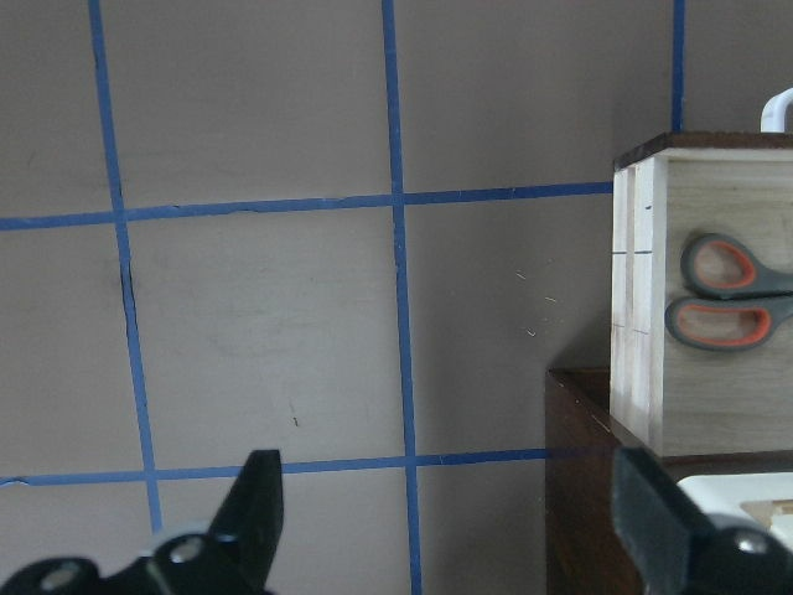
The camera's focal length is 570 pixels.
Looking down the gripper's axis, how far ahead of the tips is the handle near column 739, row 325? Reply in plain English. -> Depth-wise, along the approach, the handle near column 739, row 325 lies in front of the fingers by 22.5 cm.
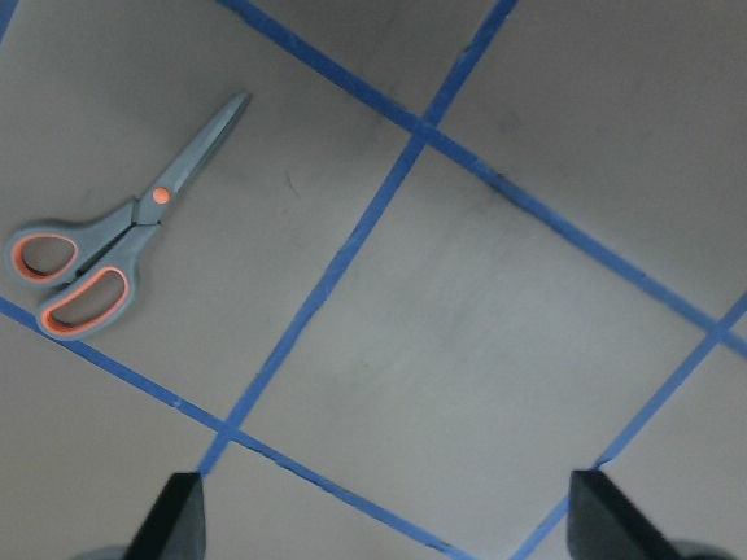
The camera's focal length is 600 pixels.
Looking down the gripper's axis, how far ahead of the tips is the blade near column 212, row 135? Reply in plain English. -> Depth-wise, along the approach, the blade near column 212, row 135 lies in front of the fingers by 20.9 cm.
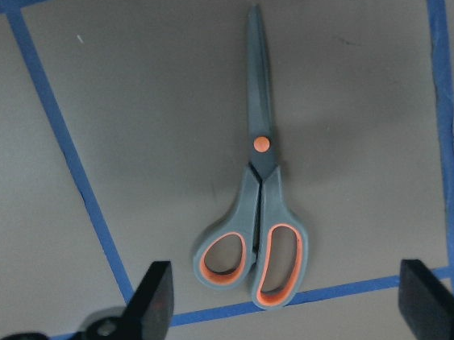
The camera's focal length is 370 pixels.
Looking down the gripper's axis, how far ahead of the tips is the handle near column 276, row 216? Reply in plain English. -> Depth-wise, along the approach, the handle near column 276, row 216 lies in front of the fingers by 9.3 cm.
